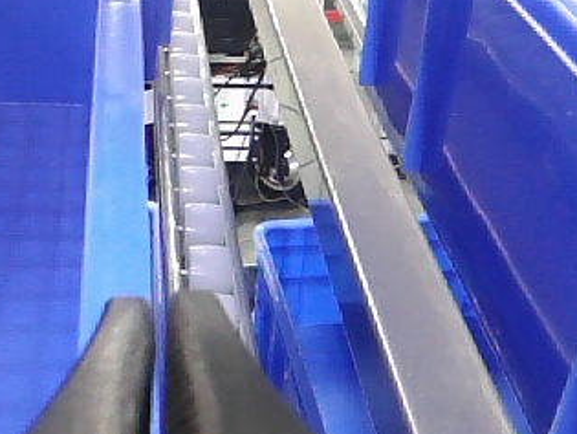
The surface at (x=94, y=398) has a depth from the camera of 0.089 m.
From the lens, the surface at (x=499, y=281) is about 0.421 m away.
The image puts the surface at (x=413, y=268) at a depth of 0.399 m.
